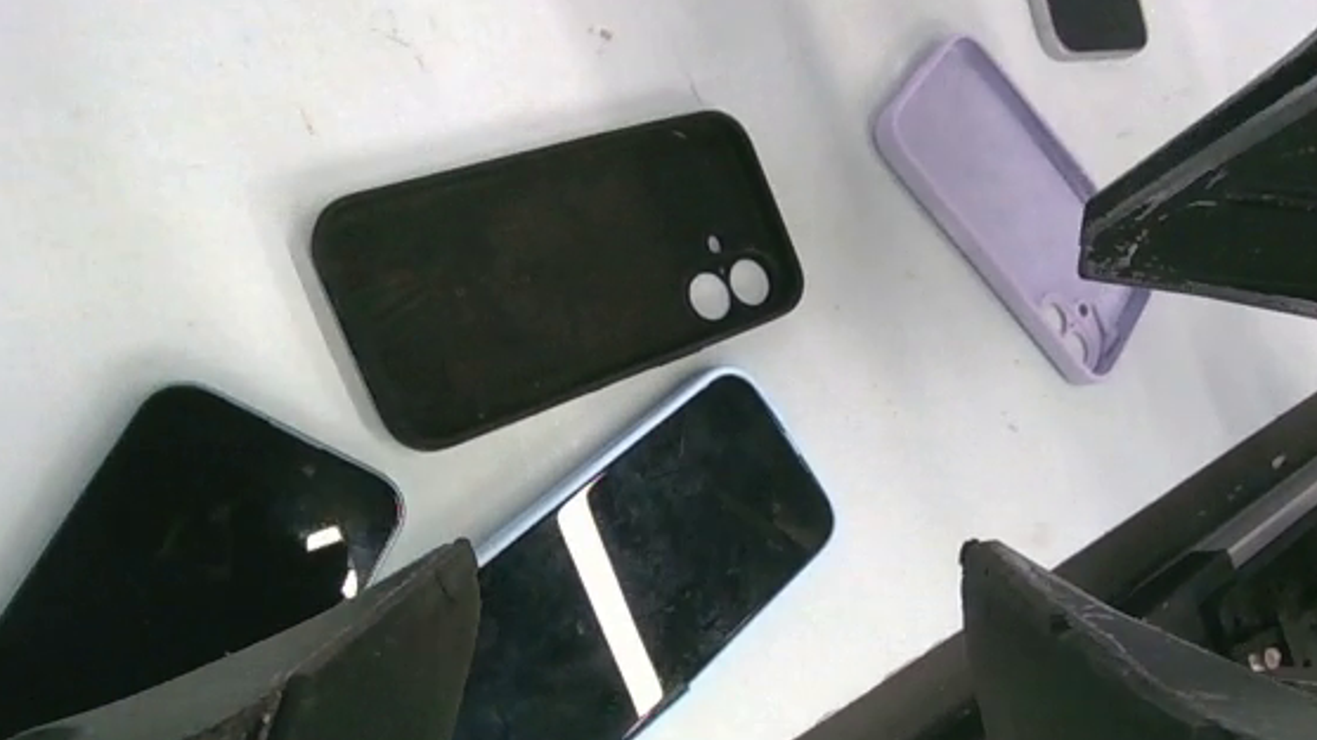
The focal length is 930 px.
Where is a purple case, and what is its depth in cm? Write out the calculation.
Location: (961, 138)
Endpoints: (911, 79), (1126, 337)
Size in the image = √((1126 − 911)² + (337 − 79)²) = 336 px
True size ≈ 15.2 cm
Depth = focal length × true size ÷ size in the image = 930 × 15.2 ÷ 336 = 42.1 cm
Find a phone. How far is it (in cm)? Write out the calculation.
Location: (618, 587)
Endpoints: (535, 510), (691, 678)
Size in the image = √((691 − 535)² + (678 − 510)²) = 229 px
True size ≈ 7.2 cm
Depth = focal length × true size ÷ size in the image = 930 × 7.2 ÷ 229 = 29.2 cm
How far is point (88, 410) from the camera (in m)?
0.230
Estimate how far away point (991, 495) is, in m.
0.374
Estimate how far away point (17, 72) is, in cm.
23.1
